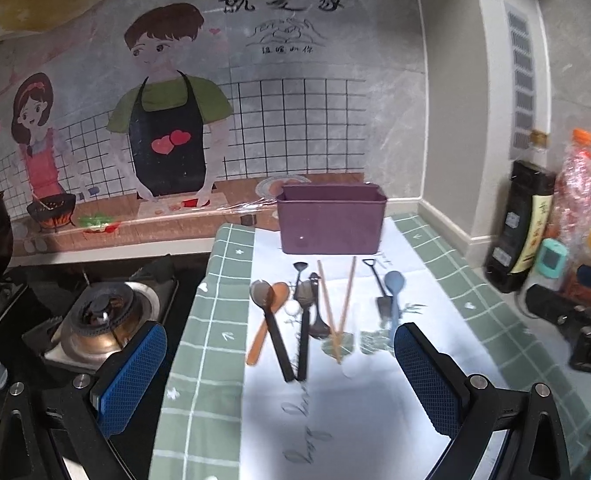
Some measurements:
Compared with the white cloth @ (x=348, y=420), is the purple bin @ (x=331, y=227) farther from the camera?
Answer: Yes
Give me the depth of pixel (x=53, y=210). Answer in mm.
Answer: 489 mm
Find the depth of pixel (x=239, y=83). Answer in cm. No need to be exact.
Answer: 43 cm
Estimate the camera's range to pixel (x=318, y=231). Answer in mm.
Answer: 463 mm
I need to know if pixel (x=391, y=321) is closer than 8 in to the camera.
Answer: No
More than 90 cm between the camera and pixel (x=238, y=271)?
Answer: No
